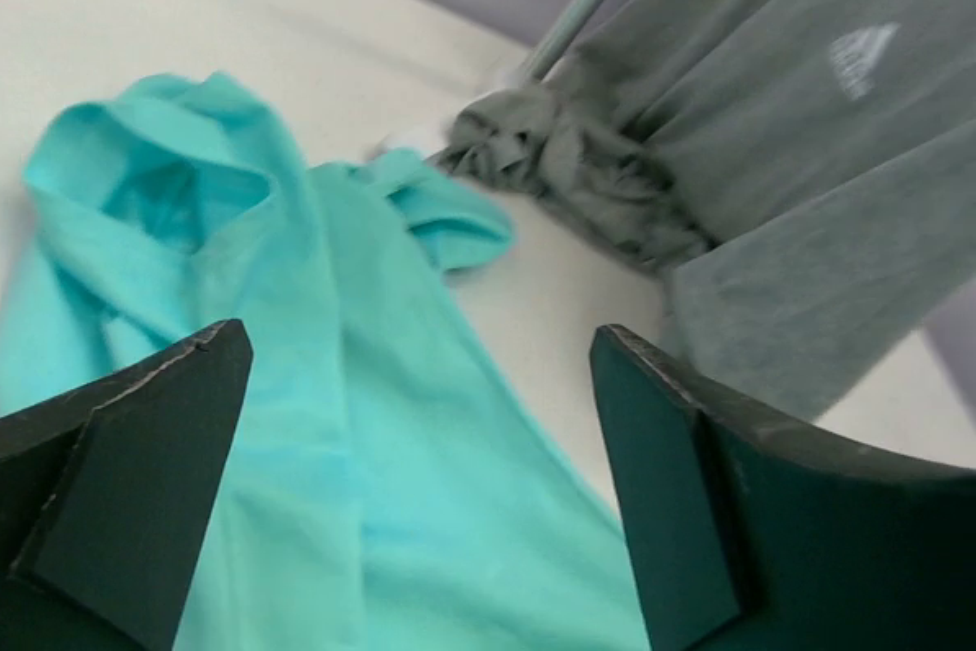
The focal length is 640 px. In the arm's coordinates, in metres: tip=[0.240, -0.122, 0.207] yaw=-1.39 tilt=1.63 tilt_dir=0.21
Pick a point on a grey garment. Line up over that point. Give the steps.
Grey garment: at (759, 134)
Spot straight below the gripper: (224, 571)
Offset right in the image ≈ 0.275 m
Offset up in the image ≈ 0.289 m
Image right, in the arm's axes = (cos(yaw), sin(yaw)) = (cos(-1.39), sin(-1.39)) = (0.180, -0.984)
Image up, in the arm's axes = (-sin(yaw), cos(yaw)) = (0.984, 0.180)
Move = offset right · image right + offset up · image up = 0.275 · (0.180, -0.984) + 0.289 · (0.984, 0.180) = (0.334, -0.219) m
New position = tip + move = (0.240, -0.122) + (0.334, -0.219) = (0.574, -0.341) m
Length of the move = √(0.334² + (-0.219)²) = 0.399 m
Lined up to begin with (within 0.02 m)? 0.399 ≥ 0.02, so no
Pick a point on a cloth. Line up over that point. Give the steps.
Cloth: at (399, 511)
Spot straight below the gripper: (224, 571)
Offset right in the image ≈ 0.078 m
Offset up in the image ≈ 0.039 m
Image right, in the arm's axes = (cos(yaw), sin(yaw)) = (cos(-1.39), sin(-1.39)) = (0.180, -0.984)
Image up, in the arm's axes = (-sin(yaw), cos(yaw)) = (0.984, 0.180)
Move = offset right · image right + offset up · image up = 0.078 · (0.180, -0.984) + 0.039 · (0.984, 0.180) = (0.052, -0.070) m
New position = tip + move = (0.240, -0.122) + (0.052, -0.070) = (0.292, -0.192) m
Length of the move = √(0.052² + (-0.070)²) = 0.087 m
Lined up to begin with (within 0.02 m)? 0.087 ≥ 0.02, so no
